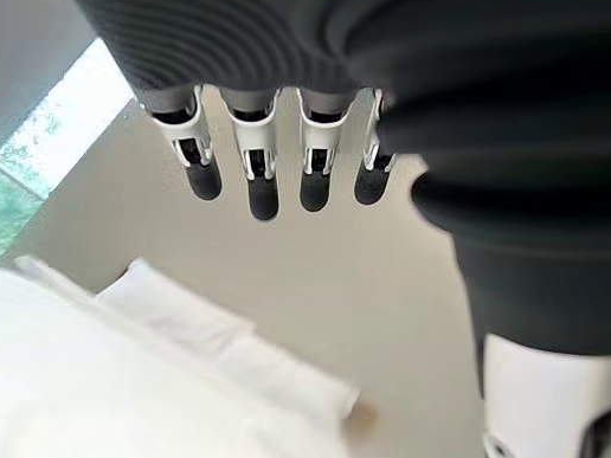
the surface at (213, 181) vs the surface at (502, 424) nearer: the surface at (502, 424)
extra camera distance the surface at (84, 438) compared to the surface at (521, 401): 253 mm
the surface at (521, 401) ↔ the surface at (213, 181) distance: 144 mm
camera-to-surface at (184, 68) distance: 81 mm
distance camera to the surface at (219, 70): 80 mm
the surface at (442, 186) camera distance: 66 mm
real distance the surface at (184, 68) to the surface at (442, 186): 57 mm
